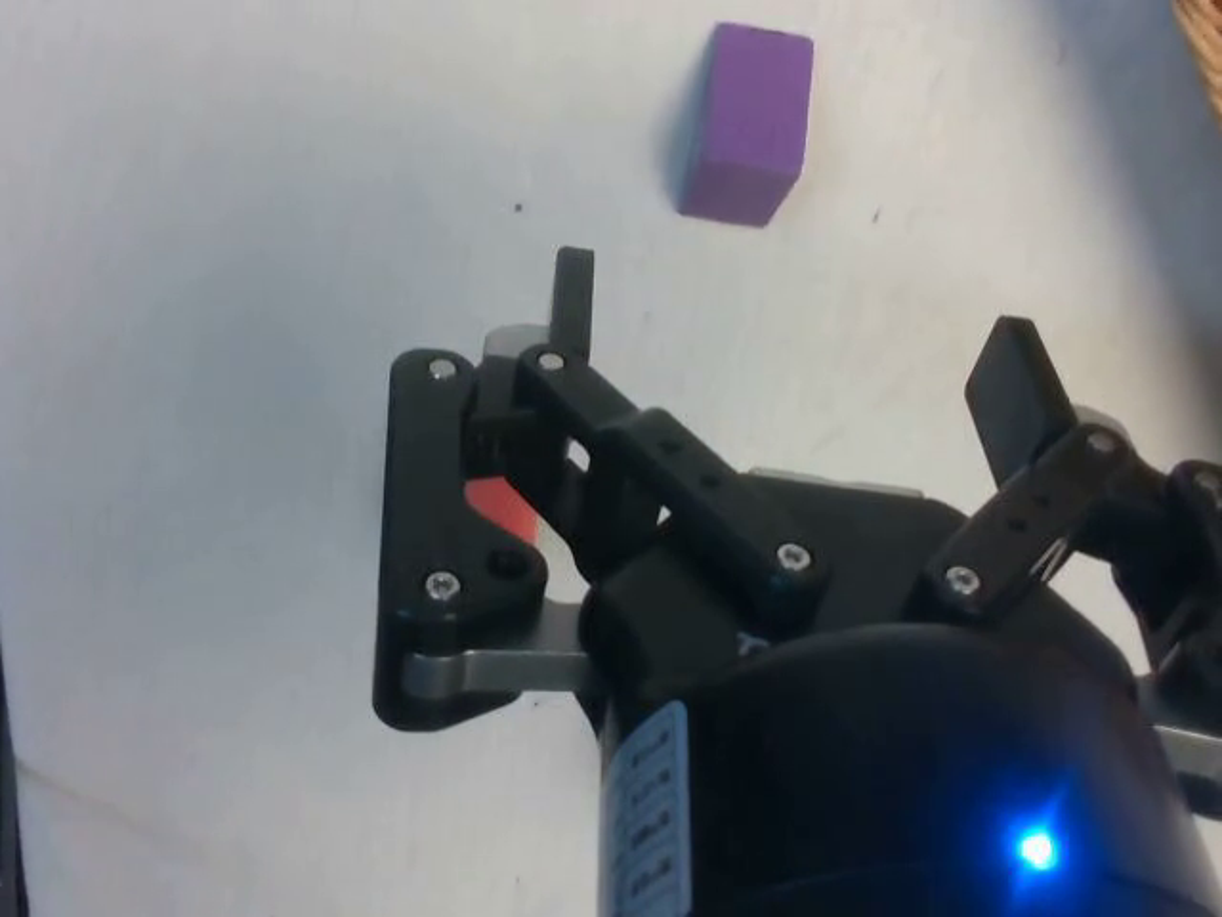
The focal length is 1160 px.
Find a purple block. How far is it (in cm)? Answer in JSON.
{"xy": [749, 153], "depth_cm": 32.6}
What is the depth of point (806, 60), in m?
0.330
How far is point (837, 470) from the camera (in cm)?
42.5
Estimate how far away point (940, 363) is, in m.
0.398
